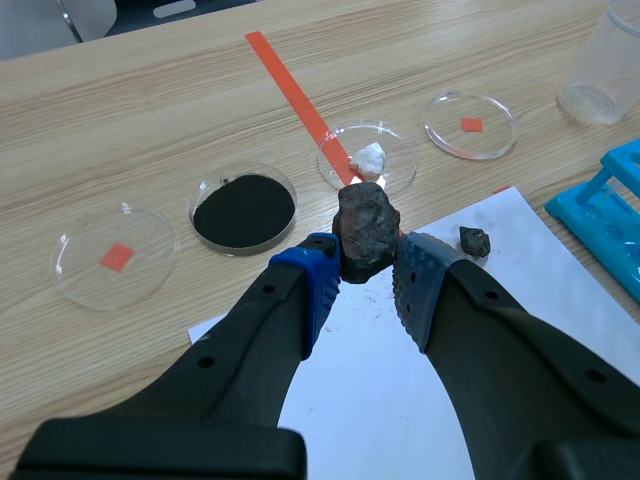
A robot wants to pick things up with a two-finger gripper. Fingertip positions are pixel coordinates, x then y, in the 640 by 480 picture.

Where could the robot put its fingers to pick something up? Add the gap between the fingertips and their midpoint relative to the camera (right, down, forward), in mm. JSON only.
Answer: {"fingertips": [[339, 160], [394, 170]], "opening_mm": 50, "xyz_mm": [39, -74, 355]}

